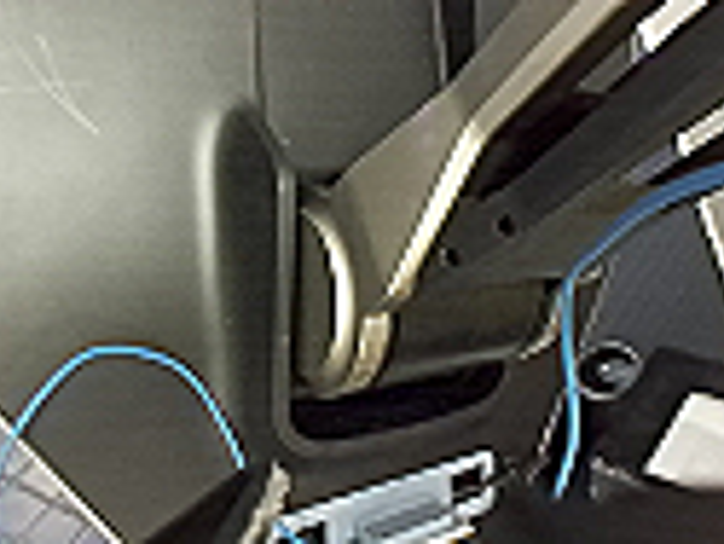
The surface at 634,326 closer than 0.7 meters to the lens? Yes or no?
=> no
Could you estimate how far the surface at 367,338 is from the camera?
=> 0.27 meters
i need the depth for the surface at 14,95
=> 0.26 meters
